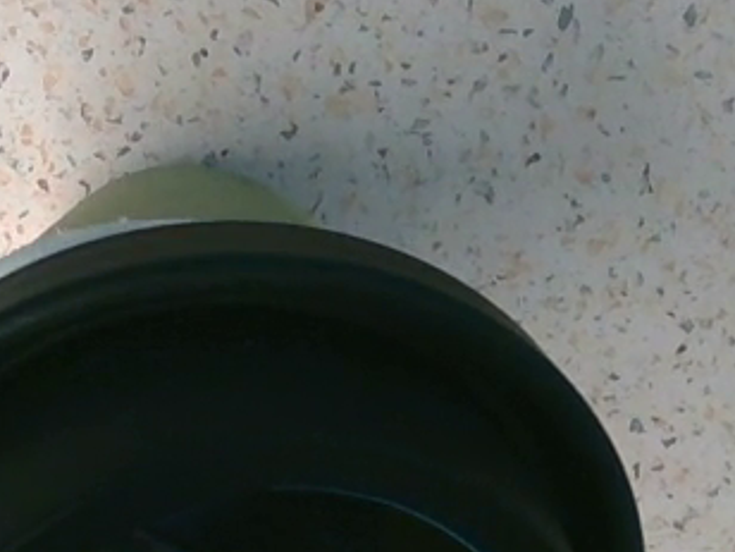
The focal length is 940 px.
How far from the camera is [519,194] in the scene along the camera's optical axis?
0.211 m

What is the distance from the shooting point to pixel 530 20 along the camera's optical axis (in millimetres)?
201

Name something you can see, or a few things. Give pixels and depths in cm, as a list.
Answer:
- takeout coffee (184, 460): 6.8 cm

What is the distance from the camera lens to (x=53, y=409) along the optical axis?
7.5cm

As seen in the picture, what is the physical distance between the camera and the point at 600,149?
0.211 meters

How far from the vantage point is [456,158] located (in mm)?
206

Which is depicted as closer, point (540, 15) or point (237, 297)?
point (237, 297)

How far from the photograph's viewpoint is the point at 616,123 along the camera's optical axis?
210mm

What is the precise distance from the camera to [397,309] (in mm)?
83

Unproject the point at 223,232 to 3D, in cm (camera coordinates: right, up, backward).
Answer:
(-1.3, 0.4, -8.3)

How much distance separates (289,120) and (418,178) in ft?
0.100

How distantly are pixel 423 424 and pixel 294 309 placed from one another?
0.015m

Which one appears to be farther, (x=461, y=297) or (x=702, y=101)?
(x=702, y=101)

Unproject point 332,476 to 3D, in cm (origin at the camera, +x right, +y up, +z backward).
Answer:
(-0.3, -1.5, -7.2)

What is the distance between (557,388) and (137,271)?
4.0cm

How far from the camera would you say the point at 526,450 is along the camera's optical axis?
0.301 ft

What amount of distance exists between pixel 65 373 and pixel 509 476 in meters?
0.039
